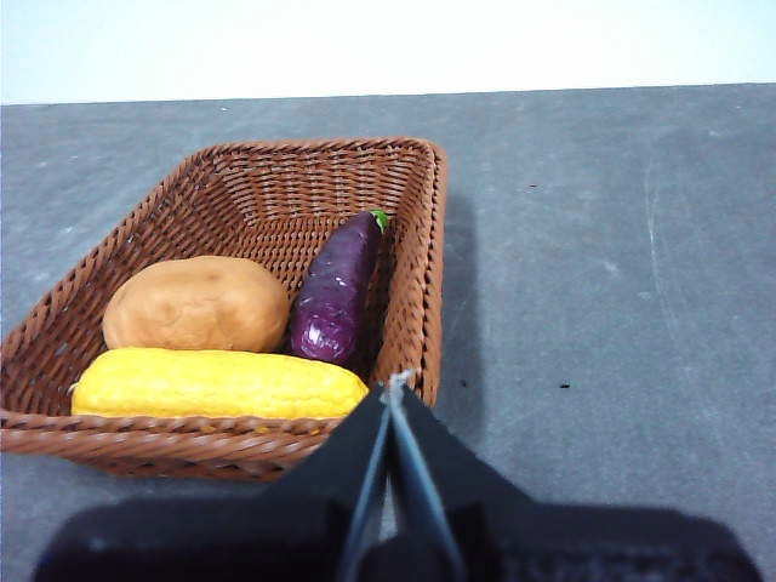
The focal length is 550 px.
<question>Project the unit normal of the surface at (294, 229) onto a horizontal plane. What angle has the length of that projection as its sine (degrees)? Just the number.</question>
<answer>2</answer>
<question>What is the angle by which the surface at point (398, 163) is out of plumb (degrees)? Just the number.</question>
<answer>23</answer>
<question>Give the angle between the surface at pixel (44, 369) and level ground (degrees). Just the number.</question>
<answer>74</answer>
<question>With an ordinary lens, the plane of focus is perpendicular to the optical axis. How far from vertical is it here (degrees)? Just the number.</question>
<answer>36</answer>
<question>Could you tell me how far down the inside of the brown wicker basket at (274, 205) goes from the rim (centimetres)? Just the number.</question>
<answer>6</answer>
